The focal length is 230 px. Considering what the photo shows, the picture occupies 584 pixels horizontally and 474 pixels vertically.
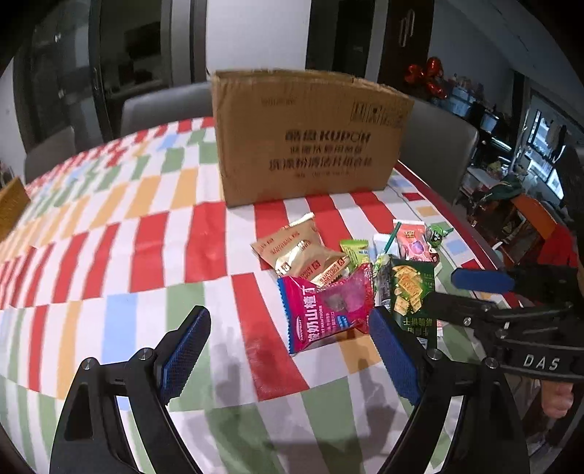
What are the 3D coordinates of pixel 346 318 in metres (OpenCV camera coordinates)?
(0.041, 0.049, 0.149)

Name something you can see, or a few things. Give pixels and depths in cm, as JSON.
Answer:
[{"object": "cardboard box", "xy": [310, 135], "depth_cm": 21.2}, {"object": "pink hawthorn packet", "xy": [329, 310], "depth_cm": 14.9}, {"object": "striped counter", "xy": [153, 248], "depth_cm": 21.1}, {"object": "tan packets", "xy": [296, 252], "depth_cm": 17.5}]

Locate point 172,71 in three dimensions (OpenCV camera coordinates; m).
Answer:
(-0.774, -1.171, 0.987)

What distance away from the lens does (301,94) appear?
17.3 centimetres

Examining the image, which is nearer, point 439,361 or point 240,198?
point 439,361

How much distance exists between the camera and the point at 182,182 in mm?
298

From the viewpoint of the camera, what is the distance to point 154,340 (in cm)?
14.8

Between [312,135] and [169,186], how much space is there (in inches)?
8.57

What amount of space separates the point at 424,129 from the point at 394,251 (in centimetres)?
66.0

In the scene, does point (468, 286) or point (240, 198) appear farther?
point (240, 198)

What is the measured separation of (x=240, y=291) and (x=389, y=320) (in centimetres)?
12.8

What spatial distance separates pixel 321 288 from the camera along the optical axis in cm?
15.3

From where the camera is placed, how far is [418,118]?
0.593 meters

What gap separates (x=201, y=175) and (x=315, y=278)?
24.5 centimetres

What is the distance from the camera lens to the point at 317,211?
265 mm

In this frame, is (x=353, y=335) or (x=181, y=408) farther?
(x=353, y=335)

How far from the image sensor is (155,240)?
21.9 centimetres

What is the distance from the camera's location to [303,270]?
17.2cm
